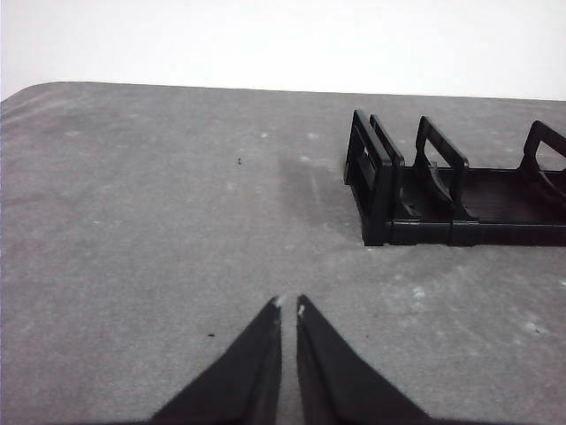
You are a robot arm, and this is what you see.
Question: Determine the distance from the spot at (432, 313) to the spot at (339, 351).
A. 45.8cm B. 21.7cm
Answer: B

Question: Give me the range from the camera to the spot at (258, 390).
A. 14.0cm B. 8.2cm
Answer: B

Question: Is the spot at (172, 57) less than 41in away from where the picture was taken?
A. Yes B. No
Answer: A

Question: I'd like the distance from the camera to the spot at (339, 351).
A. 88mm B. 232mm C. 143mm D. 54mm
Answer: A

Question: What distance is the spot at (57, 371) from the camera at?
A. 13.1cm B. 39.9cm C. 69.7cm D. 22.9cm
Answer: D

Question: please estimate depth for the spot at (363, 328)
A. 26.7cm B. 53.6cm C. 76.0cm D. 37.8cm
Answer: A

